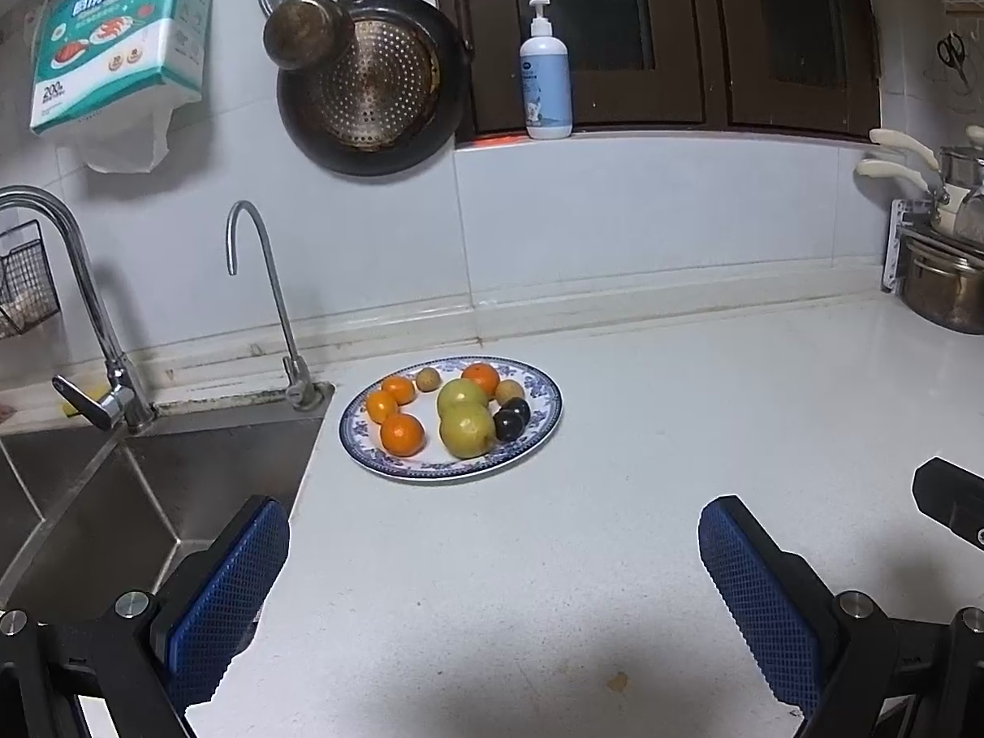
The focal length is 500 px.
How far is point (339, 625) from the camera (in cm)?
28.0
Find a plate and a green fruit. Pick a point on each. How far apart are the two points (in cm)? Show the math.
Plate: at (433, 463), depth: about 42.1 cm
Green fruit: at (465, 427), depth: about 41.2 cm
Offset in the image plane: about 4.4 cm
Depth offset = 42.1 - 41.2 = 0.9 cm
Distance = sqrt(offset in the image plane^2 + depth offset^2) = sqrt(4.4^2 + 0.9^2) = 4.5 cm
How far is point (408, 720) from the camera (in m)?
0.217
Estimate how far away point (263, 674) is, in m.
0.242
